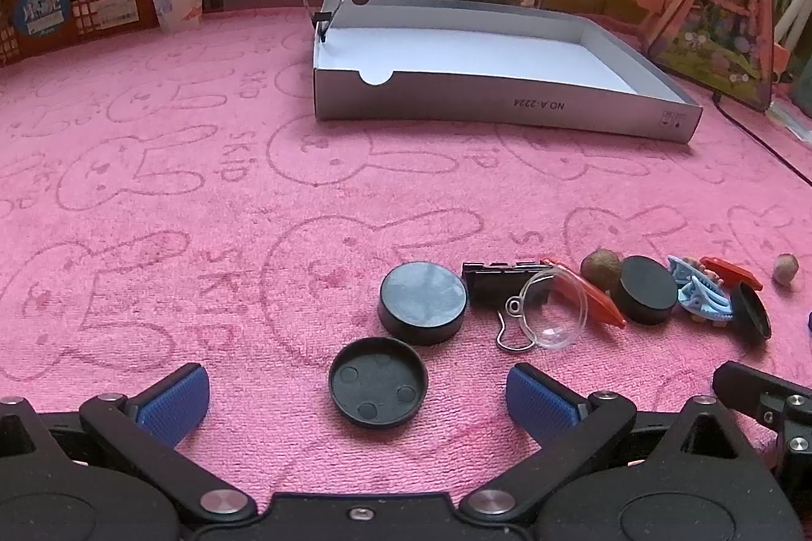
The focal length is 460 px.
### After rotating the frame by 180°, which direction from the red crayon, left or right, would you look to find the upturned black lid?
right

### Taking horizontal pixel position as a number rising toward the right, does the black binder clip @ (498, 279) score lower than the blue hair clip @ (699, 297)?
yes

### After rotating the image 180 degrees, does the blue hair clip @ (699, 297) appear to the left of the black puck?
yes

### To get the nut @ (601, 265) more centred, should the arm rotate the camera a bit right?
yes

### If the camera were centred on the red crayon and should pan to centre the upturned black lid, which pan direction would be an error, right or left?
right

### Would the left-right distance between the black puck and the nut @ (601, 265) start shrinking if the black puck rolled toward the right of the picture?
yes

